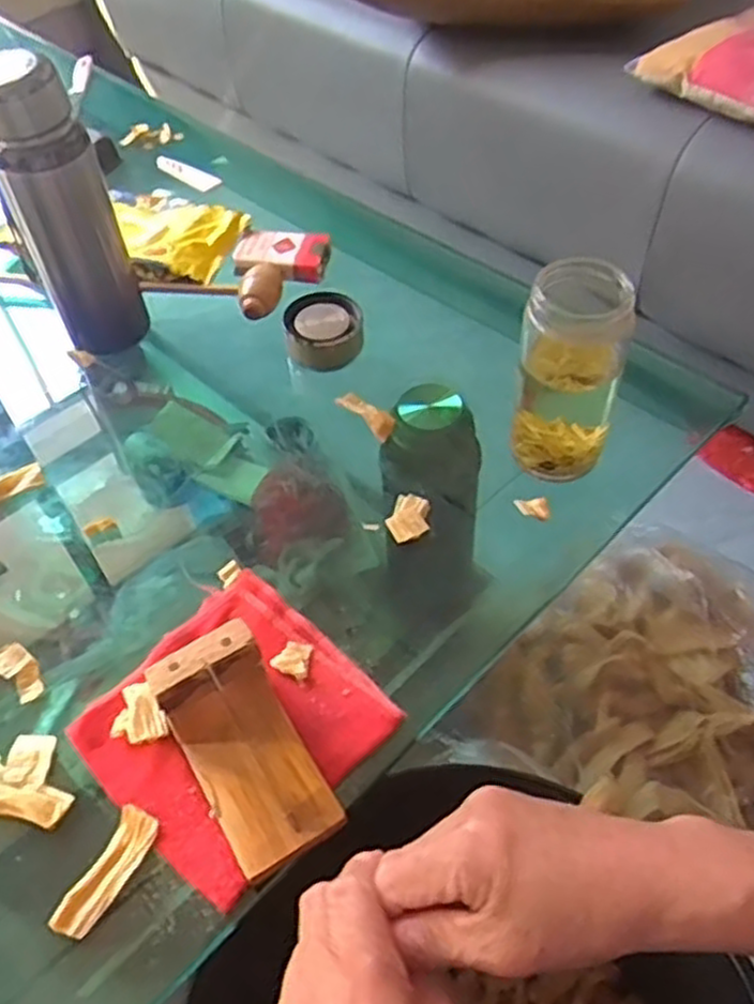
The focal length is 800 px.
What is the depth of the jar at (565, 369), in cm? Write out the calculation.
Opposite edges: (594, 259), (539, 479)
True span ≈ 15.6 cm
Span in pixels = √((594 − 539)² + (479 − 259)²) = 227 px
Depth = focal length × true span ÷ span in pixels = 800 × 15.6 ÷ 227 = 55.0 cm
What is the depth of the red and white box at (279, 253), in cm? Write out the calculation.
Opposite edges: (233, 252), (330, 258)
True span ≈ 9.2 cm
Span in pixels = √((330 − 233)² + (258 − 252)²) = 97 px
Depth = focal length × true span ÷ span in pixels = 800 × 9.2 ÷ 97 = 75.9 cm
